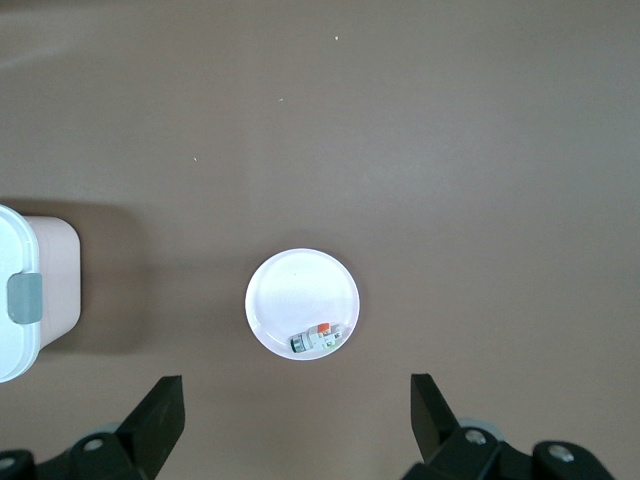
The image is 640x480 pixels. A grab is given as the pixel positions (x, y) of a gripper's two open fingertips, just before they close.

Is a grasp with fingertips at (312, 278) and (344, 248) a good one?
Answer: Yes

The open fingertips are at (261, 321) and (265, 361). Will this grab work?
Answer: No

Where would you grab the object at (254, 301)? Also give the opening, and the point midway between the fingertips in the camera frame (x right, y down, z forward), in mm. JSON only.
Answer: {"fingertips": [[243, 285], [277, 295]], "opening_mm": 58, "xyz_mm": [-102, 80, 636]}

